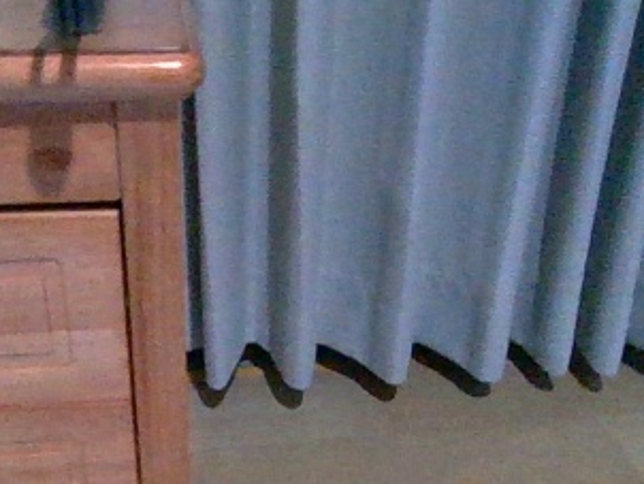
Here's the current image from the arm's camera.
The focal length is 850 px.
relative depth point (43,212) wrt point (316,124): -36 centimeters
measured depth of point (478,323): 96 centimeters
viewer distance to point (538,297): 100 centimeters
